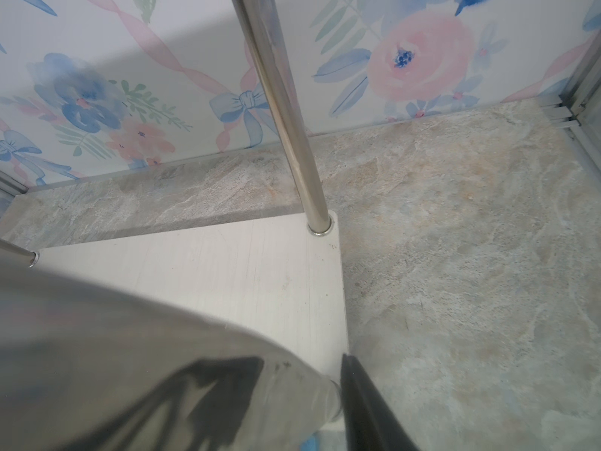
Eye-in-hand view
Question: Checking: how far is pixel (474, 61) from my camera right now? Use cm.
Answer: 36 centimeters

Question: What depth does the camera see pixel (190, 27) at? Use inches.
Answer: 14 inches

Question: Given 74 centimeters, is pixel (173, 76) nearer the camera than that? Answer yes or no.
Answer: Yes

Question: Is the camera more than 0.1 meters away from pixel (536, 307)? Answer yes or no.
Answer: Yes

